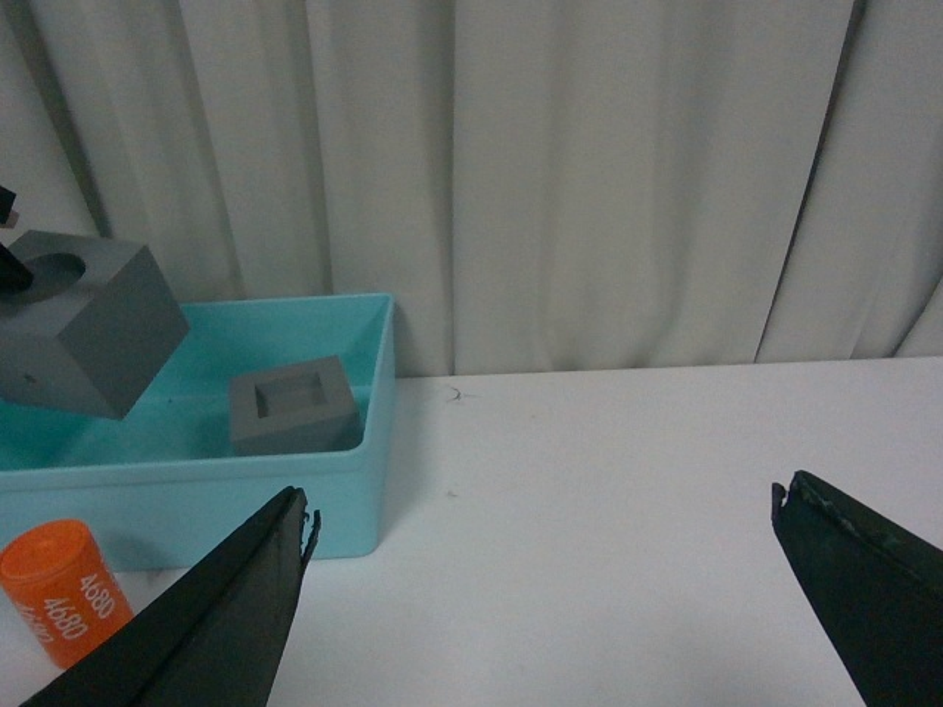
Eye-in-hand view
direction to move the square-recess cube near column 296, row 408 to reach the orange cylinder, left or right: left
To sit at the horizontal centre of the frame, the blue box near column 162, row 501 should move right.
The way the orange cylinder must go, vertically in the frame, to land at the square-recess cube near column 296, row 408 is up.
